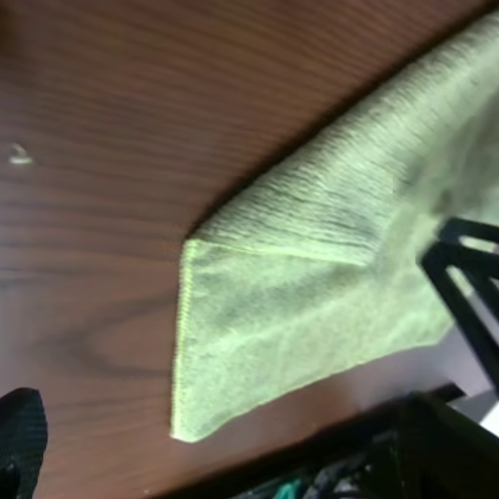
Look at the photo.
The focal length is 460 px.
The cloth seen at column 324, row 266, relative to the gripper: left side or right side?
The cloth seen at column 324, row 266? right.
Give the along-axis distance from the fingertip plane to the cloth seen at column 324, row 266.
16.4cm along the approach axis.
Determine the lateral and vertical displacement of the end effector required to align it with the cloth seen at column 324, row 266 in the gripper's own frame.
It's 6.3cm right and 5.2cm down in the gripper's frame.
